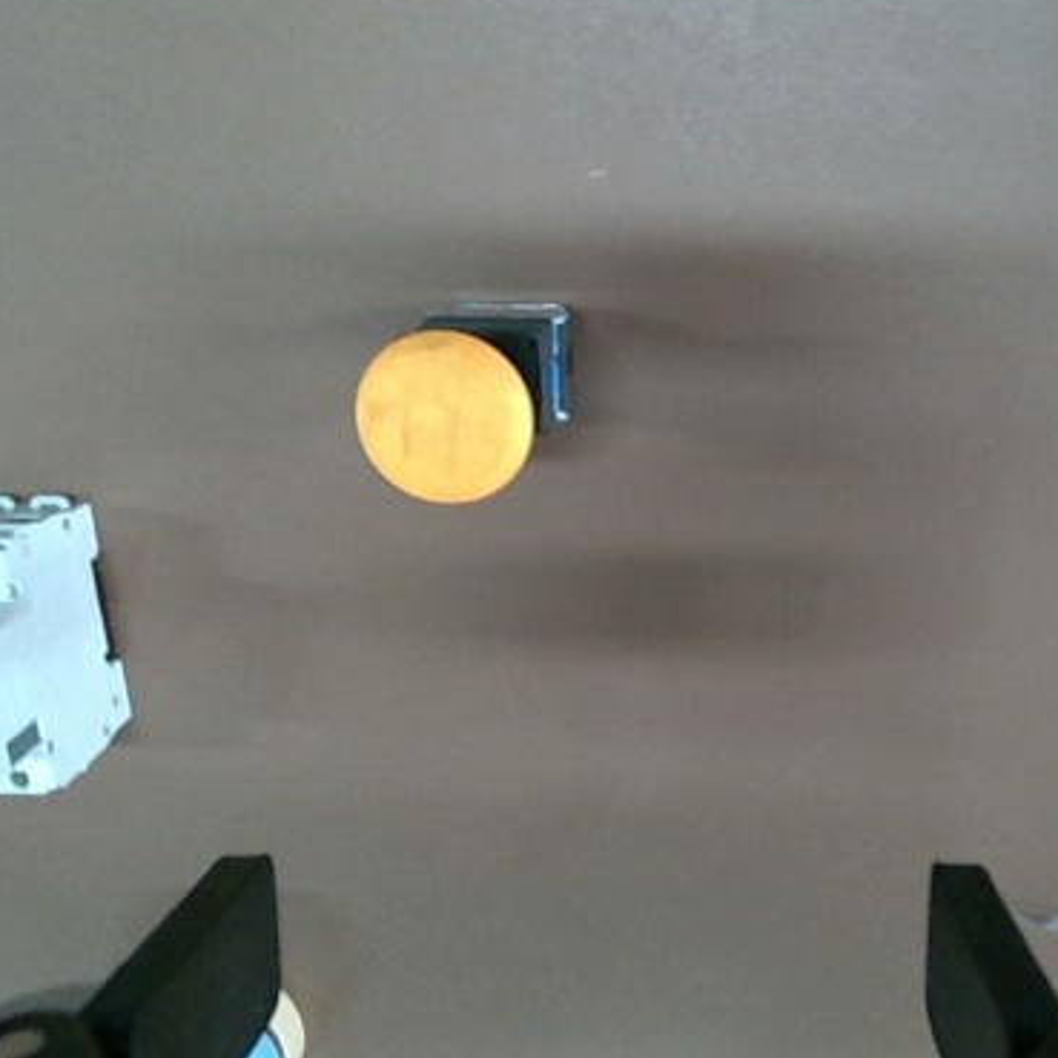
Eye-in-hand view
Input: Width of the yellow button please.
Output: My estimate is 3.9cm.
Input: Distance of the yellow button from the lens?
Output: Roughly 24.1cm.
